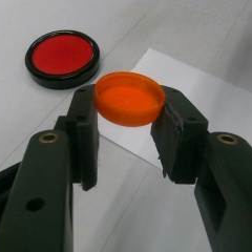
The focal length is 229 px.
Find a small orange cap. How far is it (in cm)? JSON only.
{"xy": [129, 97], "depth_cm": 8.4}
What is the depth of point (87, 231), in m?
0.141
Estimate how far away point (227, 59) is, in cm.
22.2
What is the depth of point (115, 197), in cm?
15.2
